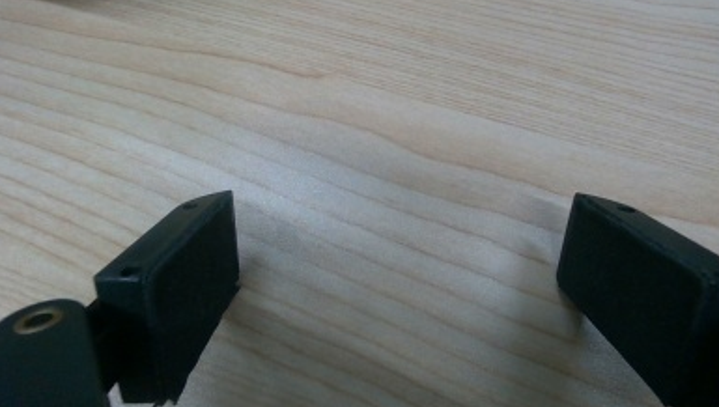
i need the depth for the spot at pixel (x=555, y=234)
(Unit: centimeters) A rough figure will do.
Roughly 11 centimeters from the viewpoint.
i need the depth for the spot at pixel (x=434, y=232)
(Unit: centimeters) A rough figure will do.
Roughly 11 centimeters from the viewpoint.
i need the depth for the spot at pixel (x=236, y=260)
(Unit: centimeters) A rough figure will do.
Roughly 10 centimeters from the viewpoint.
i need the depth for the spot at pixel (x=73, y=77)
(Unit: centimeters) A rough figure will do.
Roughly 13 centimeters from the viewpoint.
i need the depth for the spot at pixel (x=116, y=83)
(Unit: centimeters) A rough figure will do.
Roughly 13 centimeters from the viewpoint.
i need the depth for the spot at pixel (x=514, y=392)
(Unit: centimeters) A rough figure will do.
Roughly 9 centimeters from the viewpoint.
